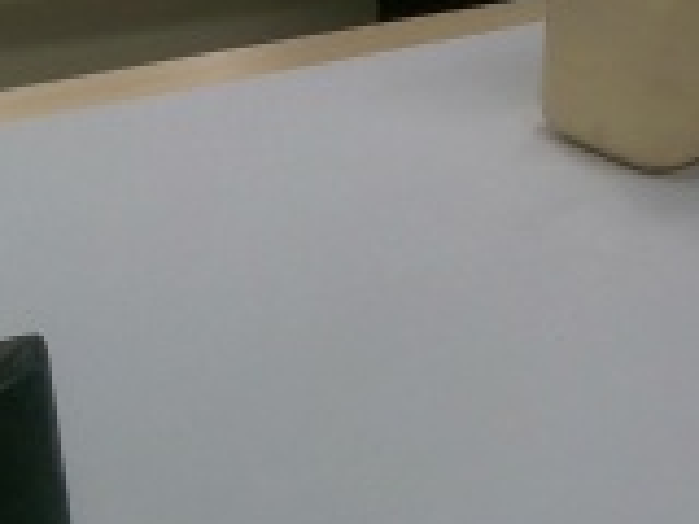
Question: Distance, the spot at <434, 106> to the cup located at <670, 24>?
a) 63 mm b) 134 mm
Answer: b

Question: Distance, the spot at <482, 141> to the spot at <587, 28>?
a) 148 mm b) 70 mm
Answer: b

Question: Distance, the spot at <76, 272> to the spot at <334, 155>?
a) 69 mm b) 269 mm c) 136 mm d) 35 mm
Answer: c

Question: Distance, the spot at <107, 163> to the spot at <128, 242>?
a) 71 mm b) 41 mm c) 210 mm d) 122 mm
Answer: a

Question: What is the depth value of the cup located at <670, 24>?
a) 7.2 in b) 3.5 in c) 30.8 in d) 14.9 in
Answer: d

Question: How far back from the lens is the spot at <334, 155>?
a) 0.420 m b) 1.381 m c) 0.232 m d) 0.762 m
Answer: a

